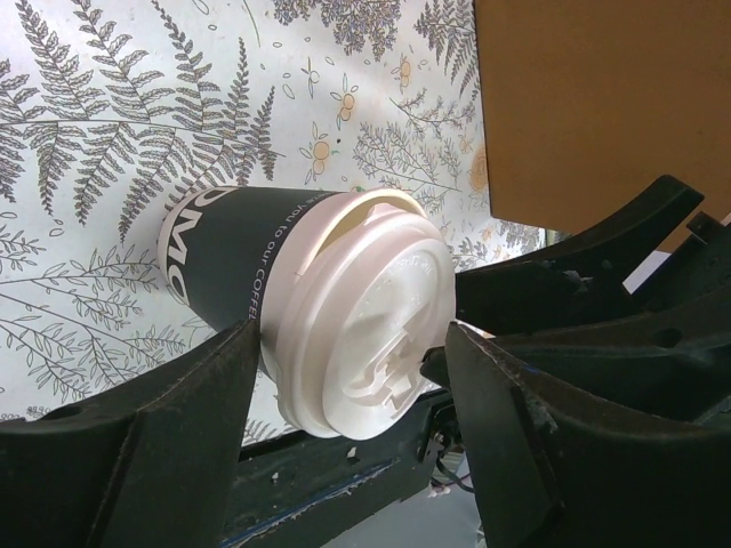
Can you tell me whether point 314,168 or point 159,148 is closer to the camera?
Of point 314,168 and point 159,148, the shallower in depth is point 159,148.
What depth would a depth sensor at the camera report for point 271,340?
The depth of point 271,340 is 14.3 centimetres.
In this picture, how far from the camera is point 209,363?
The distance from the camera to point 209,363 comes out to 10.2 centimetres.
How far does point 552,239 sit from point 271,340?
Measured point to point, point 271,340 and point 552,239 are 54.3 centimetres apart.
